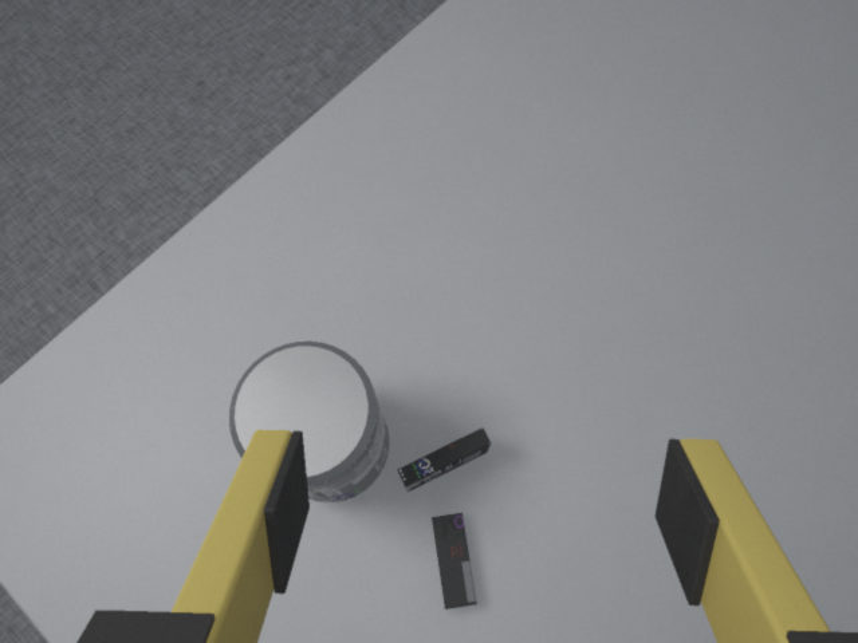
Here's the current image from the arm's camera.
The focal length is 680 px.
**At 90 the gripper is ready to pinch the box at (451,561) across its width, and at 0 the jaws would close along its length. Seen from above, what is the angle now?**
80°

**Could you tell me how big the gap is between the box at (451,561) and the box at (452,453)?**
2 cm

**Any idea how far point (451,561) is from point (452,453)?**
7 cm

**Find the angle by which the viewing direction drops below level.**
71°

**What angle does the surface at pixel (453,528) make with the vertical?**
90°

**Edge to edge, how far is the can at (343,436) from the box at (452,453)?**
1 cm

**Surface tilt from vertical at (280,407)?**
90°

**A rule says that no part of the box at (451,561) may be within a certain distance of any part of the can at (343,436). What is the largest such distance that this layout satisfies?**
4 cm

